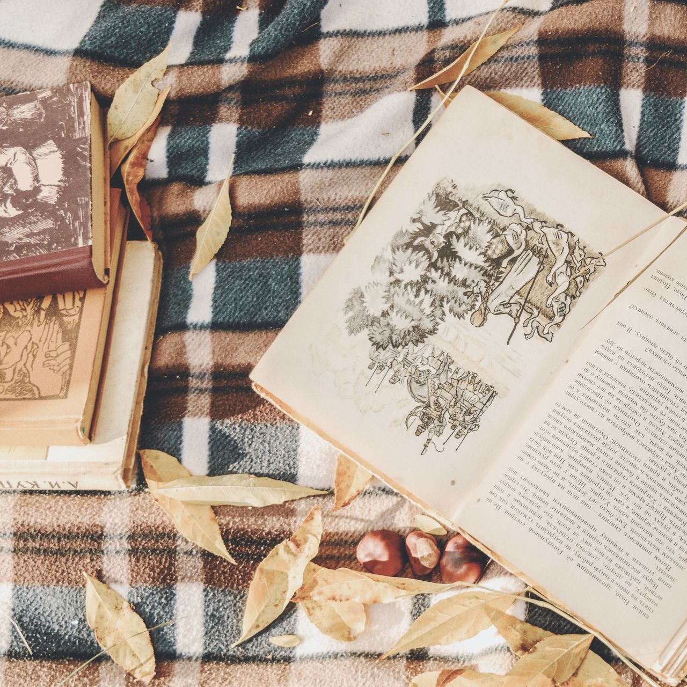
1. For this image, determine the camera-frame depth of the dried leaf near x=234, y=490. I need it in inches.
24 in
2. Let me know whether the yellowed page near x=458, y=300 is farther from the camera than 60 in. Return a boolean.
false
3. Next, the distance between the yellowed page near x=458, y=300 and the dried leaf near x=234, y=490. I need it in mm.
177 mm
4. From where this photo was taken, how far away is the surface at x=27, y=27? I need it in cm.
66 cm
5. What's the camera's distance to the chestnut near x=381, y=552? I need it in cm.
61 cm
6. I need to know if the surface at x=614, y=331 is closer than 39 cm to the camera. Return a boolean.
false
